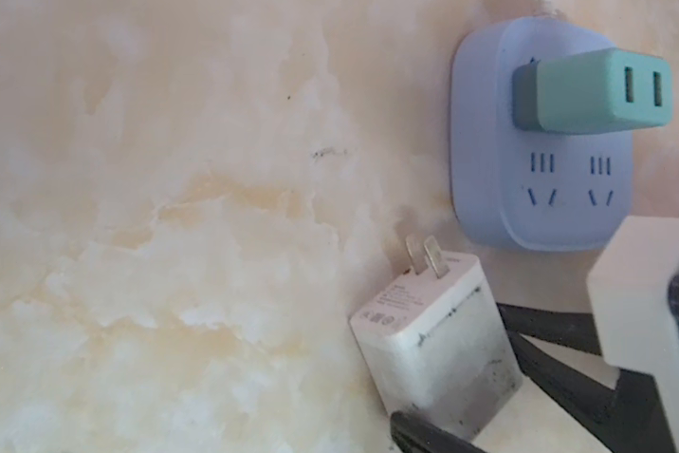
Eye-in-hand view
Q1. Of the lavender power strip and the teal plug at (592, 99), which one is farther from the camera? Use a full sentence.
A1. Given the teal plug at (592, 99) and the lavender power strip, the farther one from the lens is the lavender power strip.

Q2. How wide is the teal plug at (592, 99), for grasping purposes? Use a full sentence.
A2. In reality, the teal plug at (592, 99) is 3.0 centimeters wide.

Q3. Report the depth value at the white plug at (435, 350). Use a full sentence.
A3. The white plug at (435, 350) sits 24.0 centimeters from the camera.

